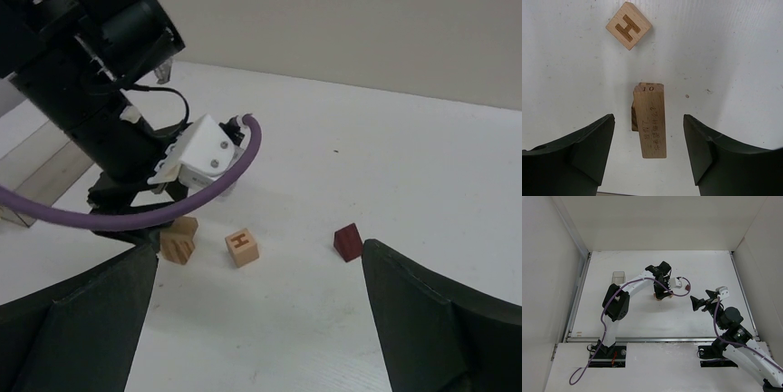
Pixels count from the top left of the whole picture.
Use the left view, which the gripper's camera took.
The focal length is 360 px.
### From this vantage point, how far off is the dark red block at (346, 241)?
The depth is 42.3 cm.

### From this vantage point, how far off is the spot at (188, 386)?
The depth is 35.0 cm.

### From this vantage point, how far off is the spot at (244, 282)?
The depth is 42.2 cm.

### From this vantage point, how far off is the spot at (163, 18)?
The depth is 25.1 cm.

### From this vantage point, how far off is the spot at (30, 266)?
The depth is 46.9 cm.

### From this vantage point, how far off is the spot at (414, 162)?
The depth is 52.6 cm.

